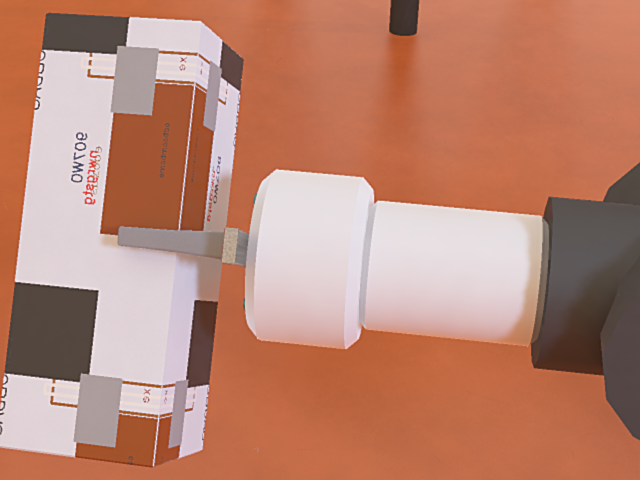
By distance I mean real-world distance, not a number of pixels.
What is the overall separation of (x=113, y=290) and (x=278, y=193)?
7.7 cm

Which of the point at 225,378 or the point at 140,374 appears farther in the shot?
the point at 225,378

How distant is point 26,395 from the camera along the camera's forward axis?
0.494m

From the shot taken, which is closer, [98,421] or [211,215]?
[98,421]

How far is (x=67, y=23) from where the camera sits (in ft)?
1.649

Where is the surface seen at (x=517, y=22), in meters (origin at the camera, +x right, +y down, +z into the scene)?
(0.200, -0.220, 1.228)

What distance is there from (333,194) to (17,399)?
15.4 cm

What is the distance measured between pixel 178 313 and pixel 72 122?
90 mm

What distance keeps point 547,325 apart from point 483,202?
16.35 inches

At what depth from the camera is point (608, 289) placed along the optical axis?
471 millimetres

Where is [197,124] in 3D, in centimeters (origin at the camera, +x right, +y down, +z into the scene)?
(-5.0, -4.7, 49.8)

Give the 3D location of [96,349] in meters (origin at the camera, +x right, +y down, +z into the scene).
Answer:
(-0.090, 0.044, 0.490)

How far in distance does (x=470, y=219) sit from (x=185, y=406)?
0.144 m

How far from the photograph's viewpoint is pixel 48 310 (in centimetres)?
49.5

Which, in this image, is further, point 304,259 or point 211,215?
point 211,215

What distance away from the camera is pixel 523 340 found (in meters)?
0.498

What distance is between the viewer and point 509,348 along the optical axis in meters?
0.726

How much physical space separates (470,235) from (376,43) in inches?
27.51

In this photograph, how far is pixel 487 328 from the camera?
0.493m

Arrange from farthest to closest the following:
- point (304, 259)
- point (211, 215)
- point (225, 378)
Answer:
1. point (225, 378)
2. point (211, 215)
3. point (304, 259)

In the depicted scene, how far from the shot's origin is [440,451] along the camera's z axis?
641 mm

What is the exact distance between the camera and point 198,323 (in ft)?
1.723

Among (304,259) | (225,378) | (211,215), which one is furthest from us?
(225,378)
